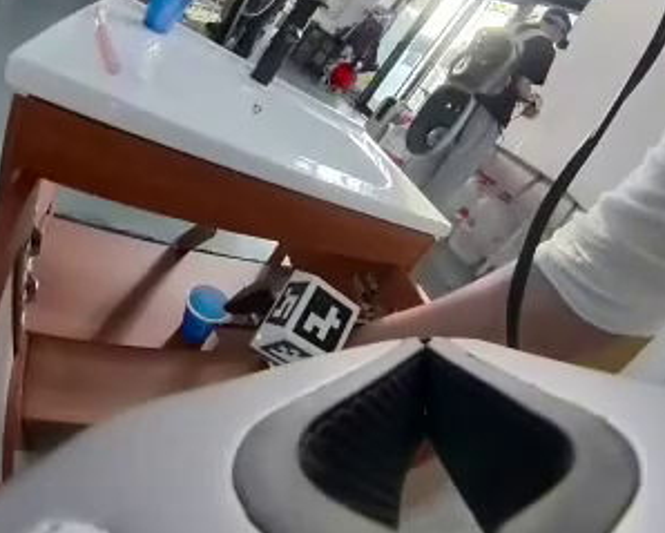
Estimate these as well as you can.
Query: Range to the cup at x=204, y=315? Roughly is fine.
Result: 0.5 meters
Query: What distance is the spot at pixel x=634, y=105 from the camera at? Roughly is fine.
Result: 1.6 meters
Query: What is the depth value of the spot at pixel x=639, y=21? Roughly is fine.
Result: 1.4 meters
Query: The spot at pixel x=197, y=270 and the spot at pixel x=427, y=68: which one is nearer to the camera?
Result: the spot at pixel x=197, y=270
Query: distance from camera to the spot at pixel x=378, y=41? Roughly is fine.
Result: 4.0 meters
